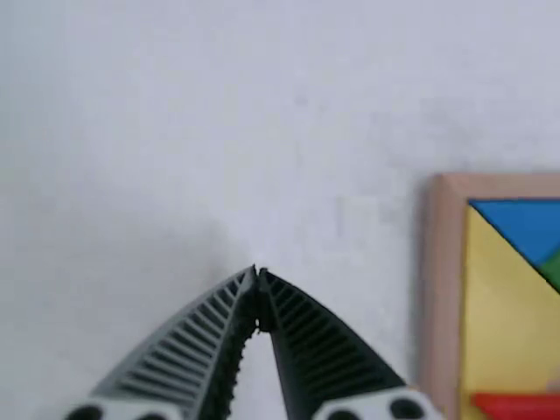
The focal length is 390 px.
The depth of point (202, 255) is 0.142 meters.
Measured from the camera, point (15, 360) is 0.143 meters away.
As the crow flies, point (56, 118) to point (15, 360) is 0.089 meters.
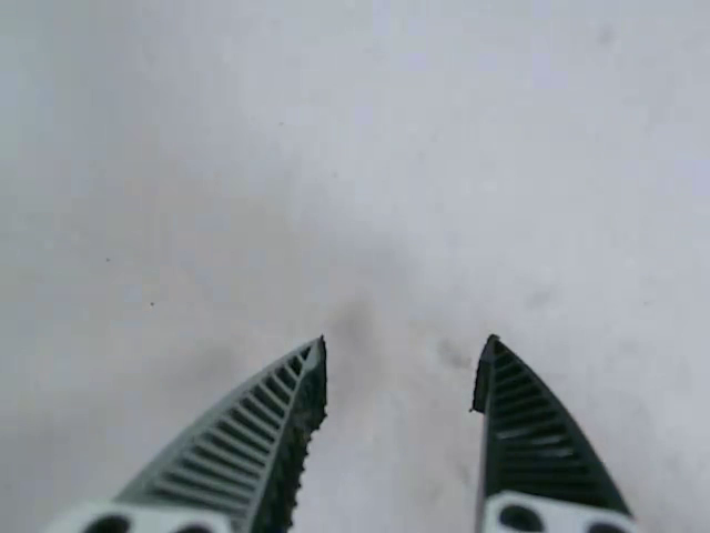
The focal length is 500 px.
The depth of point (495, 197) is 0.149 meters.
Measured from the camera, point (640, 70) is 0.154 meters away.
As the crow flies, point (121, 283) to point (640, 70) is 0.167 meters.
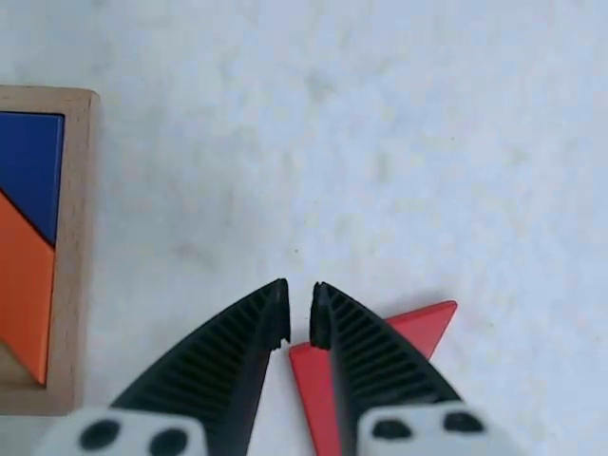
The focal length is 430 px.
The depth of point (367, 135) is 0.167 meters.
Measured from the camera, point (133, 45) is 0.162 meters away.
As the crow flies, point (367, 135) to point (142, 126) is 0.085 meters.
